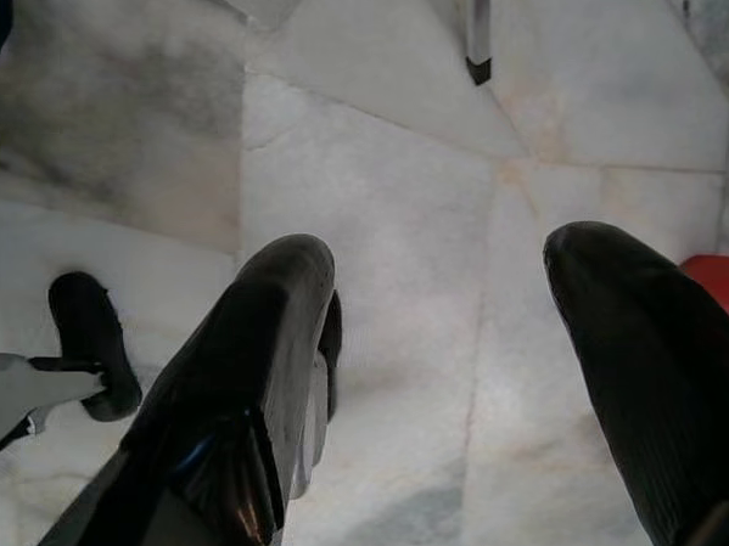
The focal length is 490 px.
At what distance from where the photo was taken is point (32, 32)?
603mm

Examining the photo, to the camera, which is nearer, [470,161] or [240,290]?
[240,290]

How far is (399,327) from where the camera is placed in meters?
0.676

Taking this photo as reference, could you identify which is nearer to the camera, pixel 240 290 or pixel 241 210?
pixel 240 290

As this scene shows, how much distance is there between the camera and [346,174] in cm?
64.0

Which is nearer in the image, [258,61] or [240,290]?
[240,290]

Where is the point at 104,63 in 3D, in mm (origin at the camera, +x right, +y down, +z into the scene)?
(-325, -261, 611)

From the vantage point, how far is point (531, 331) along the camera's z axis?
0.688 meters

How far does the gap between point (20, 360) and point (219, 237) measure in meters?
0.254

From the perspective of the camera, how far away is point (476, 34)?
560 millimetres

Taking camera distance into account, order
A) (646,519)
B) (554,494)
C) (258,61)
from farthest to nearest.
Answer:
(554,494) > (258,61) > (646,519)

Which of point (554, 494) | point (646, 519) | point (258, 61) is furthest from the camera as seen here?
point (554, 494)

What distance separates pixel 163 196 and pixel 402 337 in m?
0.366

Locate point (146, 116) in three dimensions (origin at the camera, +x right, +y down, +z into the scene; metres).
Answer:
(-0.276, -0.199, 0.621)

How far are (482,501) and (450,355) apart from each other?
0.773ft

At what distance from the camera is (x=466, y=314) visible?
26.71 inches

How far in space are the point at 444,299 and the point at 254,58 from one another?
1.306 feet

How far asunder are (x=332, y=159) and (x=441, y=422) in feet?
1.307

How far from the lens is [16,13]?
599 millimetres

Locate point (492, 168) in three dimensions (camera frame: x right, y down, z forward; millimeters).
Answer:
(169, -139, 647)

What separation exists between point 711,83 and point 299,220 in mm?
581

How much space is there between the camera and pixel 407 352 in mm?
682

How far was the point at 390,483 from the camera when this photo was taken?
71.9 centimetres
